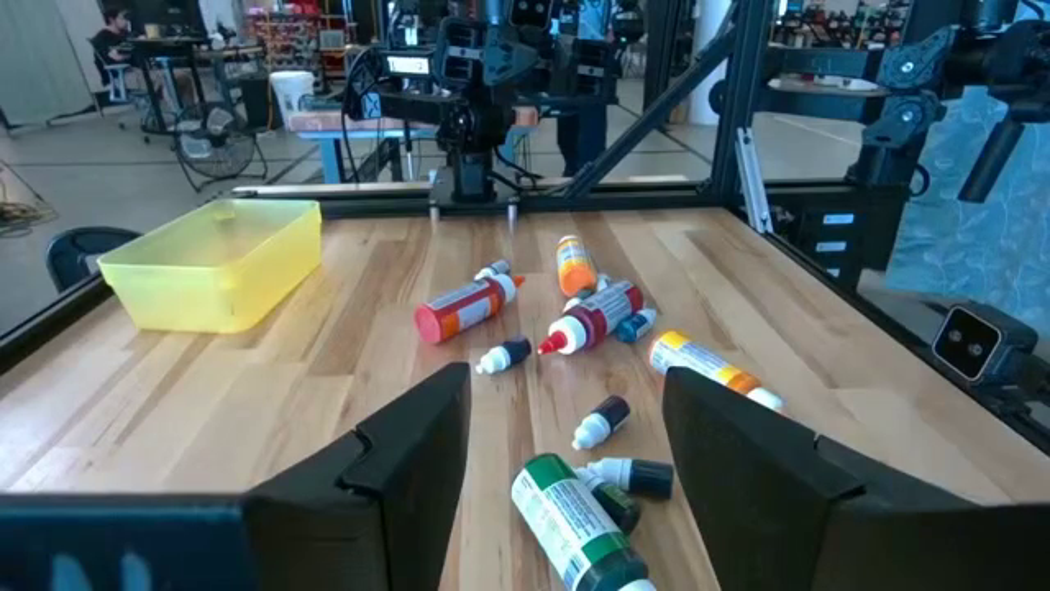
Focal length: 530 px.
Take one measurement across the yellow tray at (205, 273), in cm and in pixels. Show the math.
Real span ≈ 19.4 cm
Edge pixels: (130, 314), (318, 221)
Apparent span = sqrt((318 - 130)^2 + (314 - 221)^2) = 210 px
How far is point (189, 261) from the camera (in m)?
0.56
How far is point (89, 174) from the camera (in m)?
4.05
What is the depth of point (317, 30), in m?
4.75
